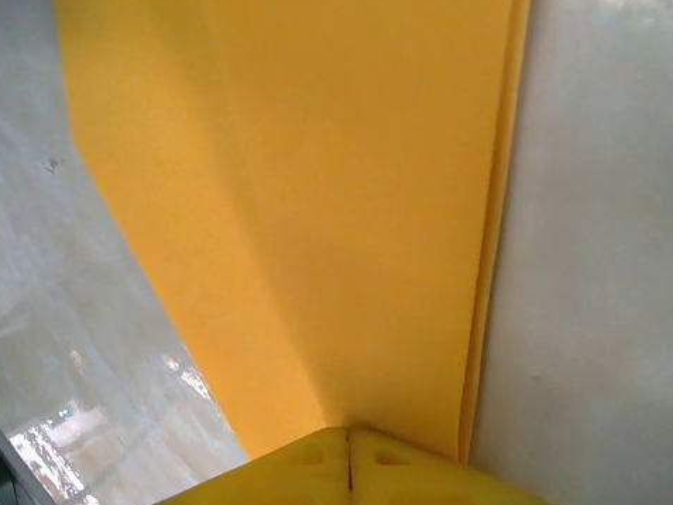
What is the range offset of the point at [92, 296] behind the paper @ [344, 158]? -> about 7.5 cm
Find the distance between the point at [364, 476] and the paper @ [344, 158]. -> about 4.2 cm
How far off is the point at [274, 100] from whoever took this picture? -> about 7.6 cm
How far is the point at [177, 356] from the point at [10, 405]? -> about 16.8 cm
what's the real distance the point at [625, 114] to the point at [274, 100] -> about 4.4 cm
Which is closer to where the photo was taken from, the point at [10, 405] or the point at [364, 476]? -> the point at [364, 476]
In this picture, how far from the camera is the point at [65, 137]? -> about 12.8 cm
